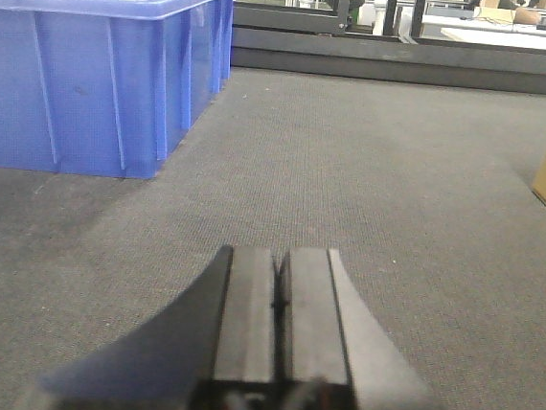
viewer distance to the surface at (249, 316) (m): 0.085
camera range to the surface at (418, 384) (m): 0.072
camera range gap the blue bin at (89, 77) over the surface at (205, 325) (m): 0.345
the surface at (390, 284)-the surface at (538, 181) closer to camera: surface at (390, 284)
the surface at (274, 198) observed depth (m): 0.461
measured depth of the surface at (166, 130) (m): 0.494
